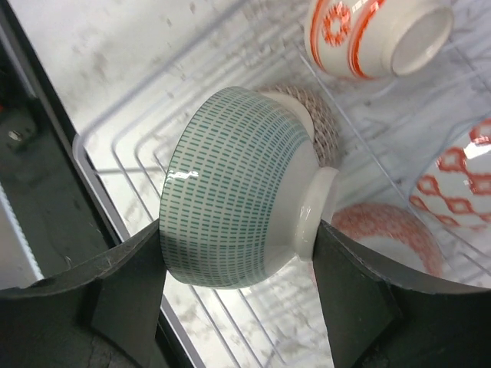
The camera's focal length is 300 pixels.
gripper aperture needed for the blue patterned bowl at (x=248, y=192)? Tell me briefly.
Best guess: 0.07 metres.
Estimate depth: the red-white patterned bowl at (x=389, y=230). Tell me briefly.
Around 0.24 metres.
